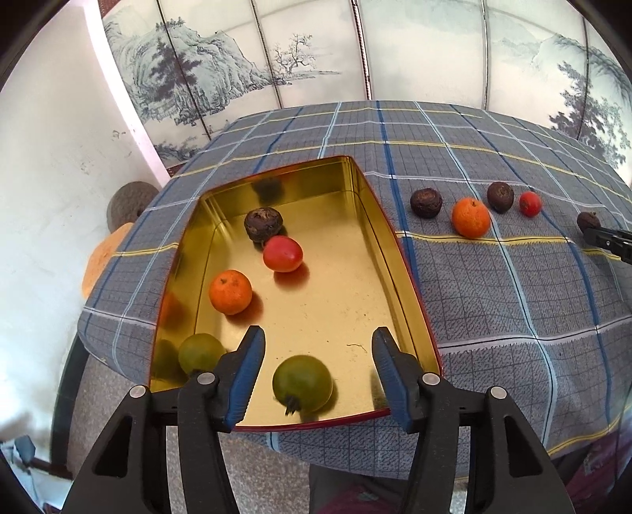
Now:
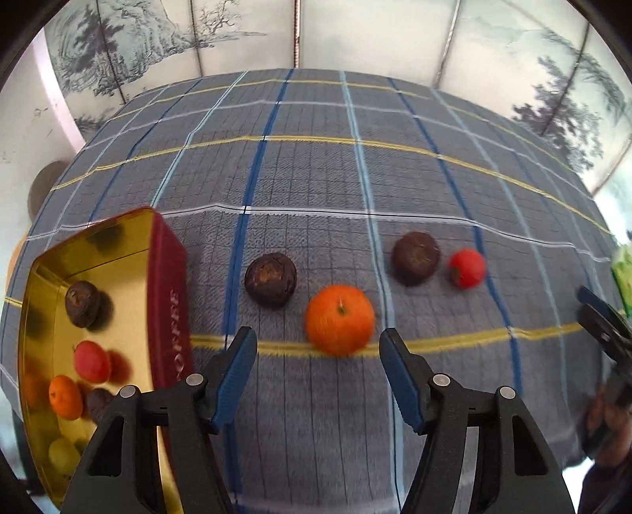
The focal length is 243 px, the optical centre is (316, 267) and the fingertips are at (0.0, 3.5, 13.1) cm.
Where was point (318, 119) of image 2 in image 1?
[416, 133]
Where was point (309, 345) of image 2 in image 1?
[455, 236]
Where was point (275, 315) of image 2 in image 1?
[431, 222]
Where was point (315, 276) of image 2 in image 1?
[448, 205]
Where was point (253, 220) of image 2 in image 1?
[400, 181]
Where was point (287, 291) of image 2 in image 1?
[439, 205]
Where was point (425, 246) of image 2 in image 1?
[504, 187]
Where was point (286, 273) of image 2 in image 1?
[437, 195]
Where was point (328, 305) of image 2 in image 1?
[466, 201]
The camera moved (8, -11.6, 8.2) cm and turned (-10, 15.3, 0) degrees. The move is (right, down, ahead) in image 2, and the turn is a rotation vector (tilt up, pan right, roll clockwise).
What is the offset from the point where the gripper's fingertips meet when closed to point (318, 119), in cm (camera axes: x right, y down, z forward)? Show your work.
Match in image 1: (416, 133)
Lens distortion: too large to triangulate
Estimated depth ~ 26.8 cm
Right of the camera ~ 0.1 cm
Down from the camera ~ -18.7 cm
From the fingertips = (right, down, depth) - fingertips = (0.1, -18.7, 26.8) - (0.0, 3.5, 13.1) = (0.1, -22.2, 13.7) cm
Between the fingers? no
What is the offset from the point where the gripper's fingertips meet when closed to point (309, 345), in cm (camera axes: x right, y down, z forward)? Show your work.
Match in image 1: (455, 236)
Lens distortion: large, but it has little effect on this depth
Without the rotation = (455, 236) rotated by (10, -15.3, 0) degrees = (382, 197)
Disparity in y = 197 - 345 = -148 px
Pixels from centre = 197 - 267 = -70 px
Depth = (focal length * move down - pixels from centre * move ahead) / disparity = (243 * (-11.6) - (-70) * 8.2) / (-148) = (-2818.8 - (-574)) / (-148) = -2244.8 / (-148) = 15.2 cm
Right of the camera ~ -0.5 cm
Down from the camera ~ 5.1 cm
From the fingertips = (right, down, depth) - fingertips = (-0.5, 5.1, 15.2) - (0.0, 3.5, 13.1) = (-0.5, 1.6, 2.1) cm
Between the fingers? no
